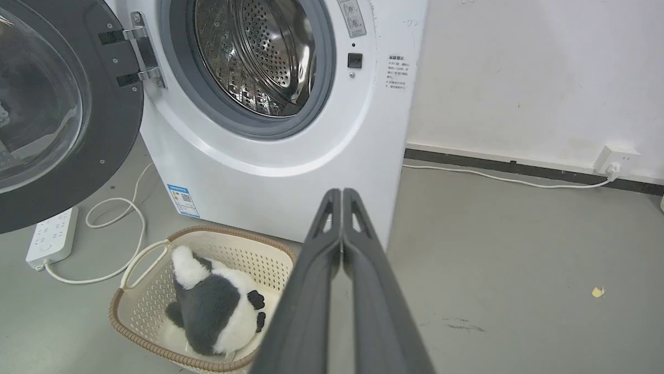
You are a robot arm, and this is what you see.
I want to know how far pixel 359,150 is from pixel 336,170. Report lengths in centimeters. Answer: Approximately 6.7 cm.
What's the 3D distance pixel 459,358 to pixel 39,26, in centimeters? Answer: Approximately 89.7 cm.
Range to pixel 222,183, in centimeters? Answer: Approximately 65.3 cm.
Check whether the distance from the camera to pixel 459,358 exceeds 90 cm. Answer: Nope.
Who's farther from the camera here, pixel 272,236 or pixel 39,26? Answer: Pixel 272,236.
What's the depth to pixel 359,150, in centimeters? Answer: Approximately 48.4 cm.
